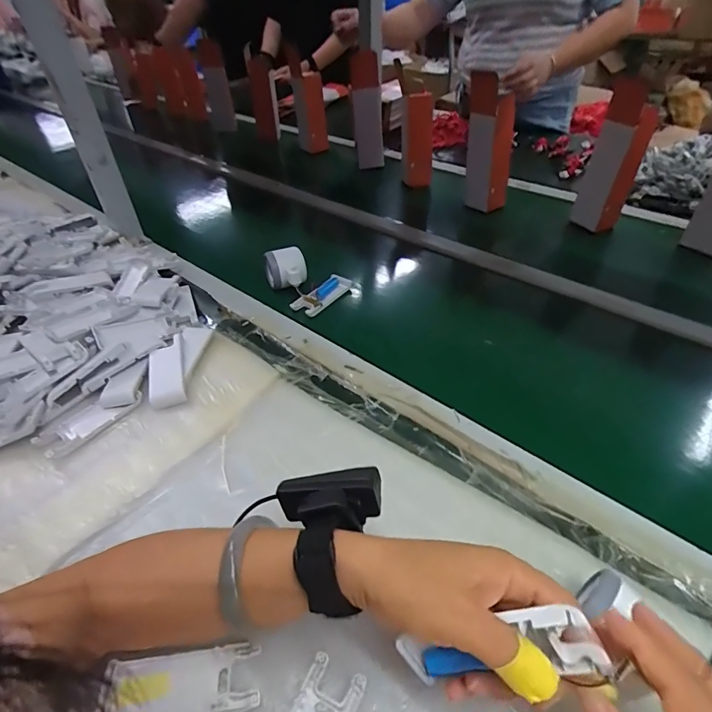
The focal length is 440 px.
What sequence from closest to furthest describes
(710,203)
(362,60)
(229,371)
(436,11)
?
(229,371)
(710,203)
(362,60)
(436,11)

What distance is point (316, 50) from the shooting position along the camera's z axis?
1505 mm

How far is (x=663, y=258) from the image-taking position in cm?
78.3

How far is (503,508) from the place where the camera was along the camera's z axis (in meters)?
0.391

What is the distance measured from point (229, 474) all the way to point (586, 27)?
135.5 centimetres

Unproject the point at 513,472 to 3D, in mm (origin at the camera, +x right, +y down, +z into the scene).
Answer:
(153, 113, 423)

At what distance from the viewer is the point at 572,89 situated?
119.8 centimetres

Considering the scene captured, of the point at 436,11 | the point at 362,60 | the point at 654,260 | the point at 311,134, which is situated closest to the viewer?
the point at 654,260

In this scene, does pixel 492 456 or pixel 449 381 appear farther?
pixel 449 381

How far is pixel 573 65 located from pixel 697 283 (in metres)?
0.727

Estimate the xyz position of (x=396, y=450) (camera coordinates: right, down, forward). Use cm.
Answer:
(4.1, 9.6, 44.6)

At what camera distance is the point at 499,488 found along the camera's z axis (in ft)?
1.341

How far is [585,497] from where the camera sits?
40.6 centimetres

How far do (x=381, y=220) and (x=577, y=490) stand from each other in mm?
631

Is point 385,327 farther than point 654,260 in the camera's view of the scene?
Yes

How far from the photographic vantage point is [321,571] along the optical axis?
25.7 centimetres

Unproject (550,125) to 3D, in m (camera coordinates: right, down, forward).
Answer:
(0.554, -0.656, 1.242)

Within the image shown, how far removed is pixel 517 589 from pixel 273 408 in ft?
1.037

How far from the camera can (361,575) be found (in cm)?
25.1

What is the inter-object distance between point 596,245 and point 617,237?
45 mm

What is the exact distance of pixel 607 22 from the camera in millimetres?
1062

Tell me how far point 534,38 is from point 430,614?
139.4 centimetres

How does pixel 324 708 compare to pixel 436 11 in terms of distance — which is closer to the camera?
pixel 324 708
